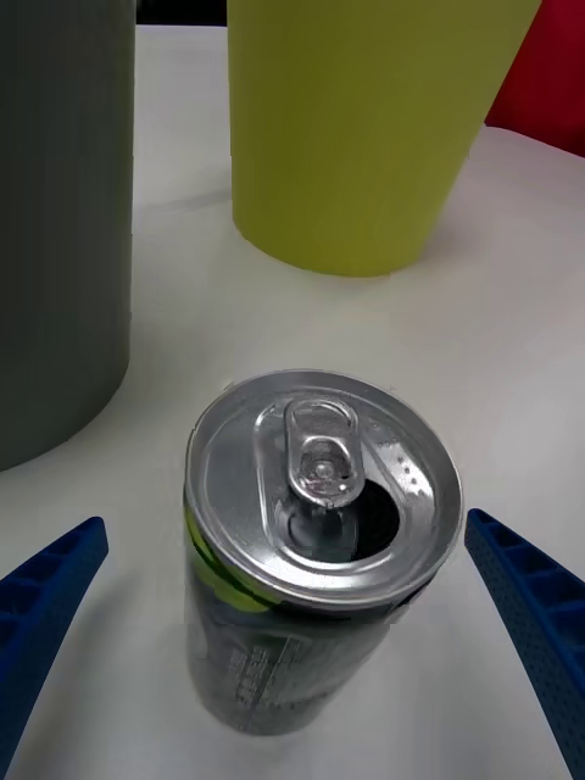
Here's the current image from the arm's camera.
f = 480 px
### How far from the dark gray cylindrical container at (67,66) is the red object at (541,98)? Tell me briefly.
Roughly 30.7 inches.

